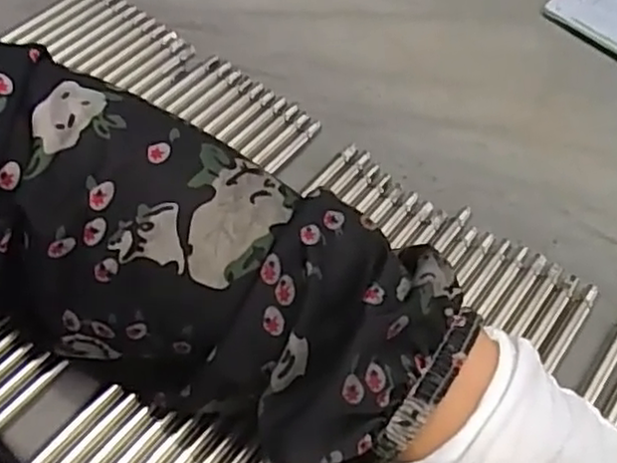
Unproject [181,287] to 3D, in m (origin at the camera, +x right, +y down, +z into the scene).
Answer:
(-0.039, 0.017, 0.216)

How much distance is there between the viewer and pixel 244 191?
0.225 meters

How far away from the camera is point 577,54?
402 millimetres

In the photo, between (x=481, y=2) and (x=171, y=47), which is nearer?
(x=171, y=47)

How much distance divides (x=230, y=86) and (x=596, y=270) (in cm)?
20.4

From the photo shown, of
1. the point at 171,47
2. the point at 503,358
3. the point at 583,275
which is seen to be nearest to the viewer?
the point at 503,358

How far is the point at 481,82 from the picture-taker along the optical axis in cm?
37.9

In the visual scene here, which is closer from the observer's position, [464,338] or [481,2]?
[464,338]

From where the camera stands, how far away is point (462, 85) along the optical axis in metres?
0.378

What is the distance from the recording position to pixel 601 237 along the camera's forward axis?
1.085ft

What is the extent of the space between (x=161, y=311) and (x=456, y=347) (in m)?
0.093

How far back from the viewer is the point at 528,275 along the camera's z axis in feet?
1.027

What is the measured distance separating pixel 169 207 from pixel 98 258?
2.7 centimetres

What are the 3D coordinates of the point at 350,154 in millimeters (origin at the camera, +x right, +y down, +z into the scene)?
(21, -39, 343)

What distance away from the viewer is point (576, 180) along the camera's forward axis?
0.346 meters

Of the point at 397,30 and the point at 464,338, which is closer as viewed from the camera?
the point at 464,338

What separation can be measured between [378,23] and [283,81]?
7.5 cm

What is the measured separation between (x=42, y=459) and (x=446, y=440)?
0.148m

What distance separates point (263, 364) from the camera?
0.219m

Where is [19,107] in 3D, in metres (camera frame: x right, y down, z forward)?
(-0.088, -0.038, 0.209)

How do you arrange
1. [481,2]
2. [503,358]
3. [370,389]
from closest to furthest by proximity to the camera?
[370,389] < [503,358] < [481,2]

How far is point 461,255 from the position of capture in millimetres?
318

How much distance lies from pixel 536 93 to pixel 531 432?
0.221 meters
